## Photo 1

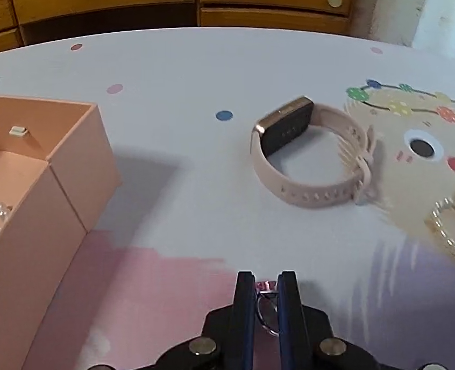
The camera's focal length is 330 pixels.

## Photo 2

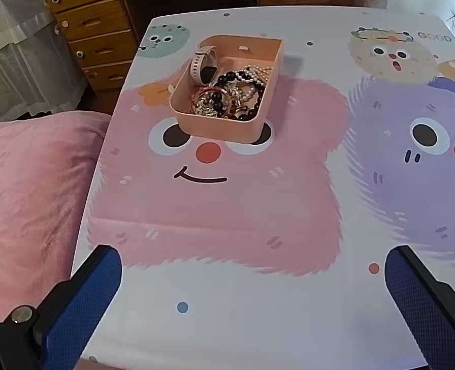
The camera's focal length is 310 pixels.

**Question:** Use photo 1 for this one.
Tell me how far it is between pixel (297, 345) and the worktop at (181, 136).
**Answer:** Roughly 5.6 inches.

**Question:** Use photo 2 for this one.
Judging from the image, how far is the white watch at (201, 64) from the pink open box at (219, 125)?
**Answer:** Roughly 4.4 inches.

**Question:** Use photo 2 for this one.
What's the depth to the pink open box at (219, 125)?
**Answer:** Roughly 15.4 inches.

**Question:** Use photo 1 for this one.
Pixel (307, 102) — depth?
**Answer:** Roughly 6.8 inches.

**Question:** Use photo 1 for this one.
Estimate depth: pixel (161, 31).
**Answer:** Roughly 11.5 inches.

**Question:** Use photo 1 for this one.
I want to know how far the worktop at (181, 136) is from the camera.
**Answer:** Roughly 7.5 inches.

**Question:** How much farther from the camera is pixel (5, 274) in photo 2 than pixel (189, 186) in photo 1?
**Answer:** 13.4 inches.

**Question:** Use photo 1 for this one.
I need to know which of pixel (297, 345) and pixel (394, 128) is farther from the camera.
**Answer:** Pixel (394, 128).

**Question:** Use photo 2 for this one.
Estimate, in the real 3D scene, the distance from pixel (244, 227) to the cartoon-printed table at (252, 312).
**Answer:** Roughly 3.9 inches.

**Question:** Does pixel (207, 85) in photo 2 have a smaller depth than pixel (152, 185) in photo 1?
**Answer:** No.

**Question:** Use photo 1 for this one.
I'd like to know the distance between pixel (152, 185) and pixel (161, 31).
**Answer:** Roughly 7.7 inches.

